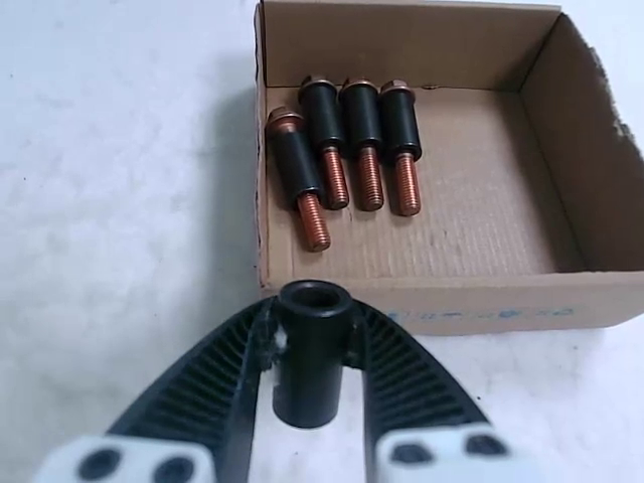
Query: the depth at the cardboard box at column 444, row 303?
Result: around 15.7 cm
Query: the depth at the black sleeve at column 312, row 348?
Result: around 11.8 cm
Query: the depth at point column 199, row 117?
Result: around 23.6 cm
Query: the depth at point column 64, row 70?
Result: around 24.5 cm
Query: the depth at point column 337, row 293?
Result: around 12.5 cm
Query: the depth at point column 180, row 179?
Result: around 21.7 cm
